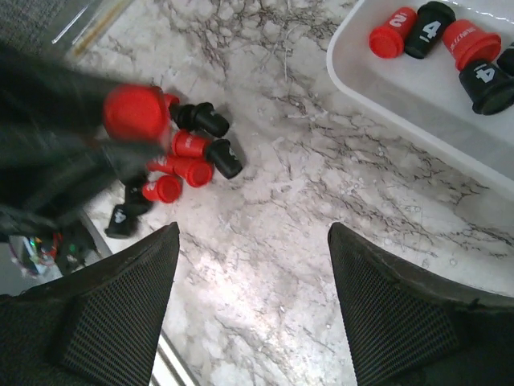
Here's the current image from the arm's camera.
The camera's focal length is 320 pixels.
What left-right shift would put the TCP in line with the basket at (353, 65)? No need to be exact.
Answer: 4 inches right.
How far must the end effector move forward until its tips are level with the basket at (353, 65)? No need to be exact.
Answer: 9 inches.
